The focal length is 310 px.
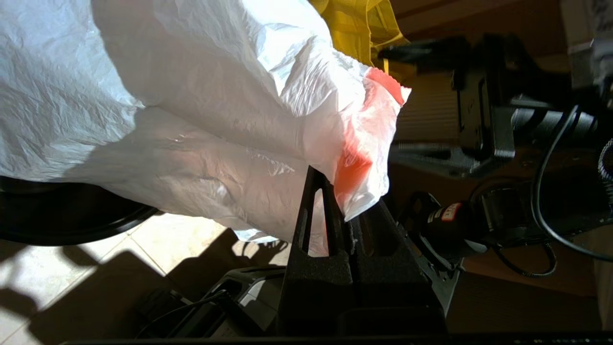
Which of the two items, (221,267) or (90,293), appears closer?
(90,293)

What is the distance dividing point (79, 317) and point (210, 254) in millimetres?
276

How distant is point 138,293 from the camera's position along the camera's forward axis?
2.100 feet

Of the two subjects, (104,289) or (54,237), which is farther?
(104,289)

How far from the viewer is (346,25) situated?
0.523 m

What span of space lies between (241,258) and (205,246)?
11.5 cm

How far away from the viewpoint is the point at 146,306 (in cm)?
61.8

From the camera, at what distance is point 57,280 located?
0.540m

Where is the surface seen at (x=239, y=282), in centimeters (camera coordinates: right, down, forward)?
(-11.6, 18.7, 55.9)

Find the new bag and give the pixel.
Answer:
[216, 120]

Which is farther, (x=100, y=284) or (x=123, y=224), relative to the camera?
(x=100, y=284)

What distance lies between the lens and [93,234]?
0.350 m

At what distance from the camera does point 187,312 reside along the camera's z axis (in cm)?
50.8

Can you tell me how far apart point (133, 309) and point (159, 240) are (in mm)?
142

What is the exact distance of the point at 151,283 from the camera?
2.166 ft

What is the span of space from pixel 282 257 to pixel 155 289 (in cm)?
36.2

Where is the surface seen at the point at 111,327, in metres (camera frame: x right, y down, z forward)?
(-0.370, 0.287, 0.601)

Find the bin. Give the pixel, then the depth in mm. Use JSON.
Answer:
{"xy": [72, 229], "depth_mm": 347}

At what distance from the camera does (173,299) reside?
610 millimetres
